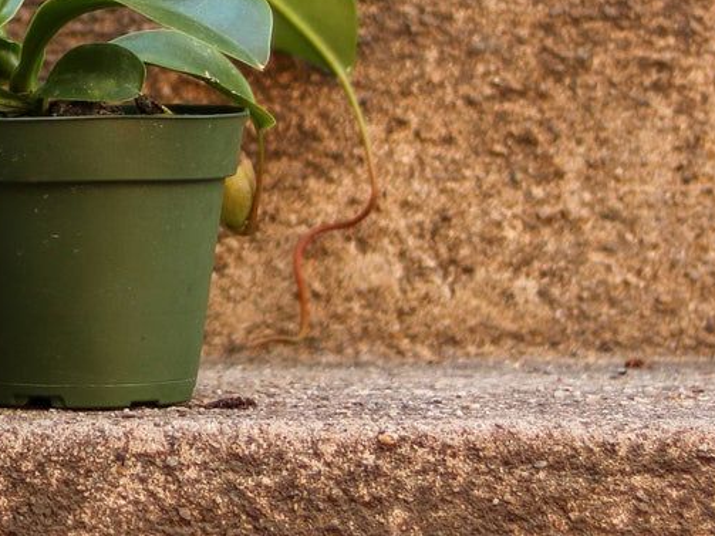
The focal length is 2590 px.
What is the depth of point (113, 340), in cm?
83.9
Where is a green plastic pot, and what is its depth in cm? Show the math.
Position in the image: (87, 250)
Opposite edges: (58, 405), (107, 115)
Size in pixels = √((107 - 58)² + (405 - 115)²) = 294 px
True size ≈ 9.5 cm
Distance from the camera = focal length × true size / size in pixels = 2590 × 9.5 / 294 = 83.7 cm
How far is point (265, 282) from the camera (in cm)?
98.5
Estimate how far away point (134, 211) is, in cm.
83.5
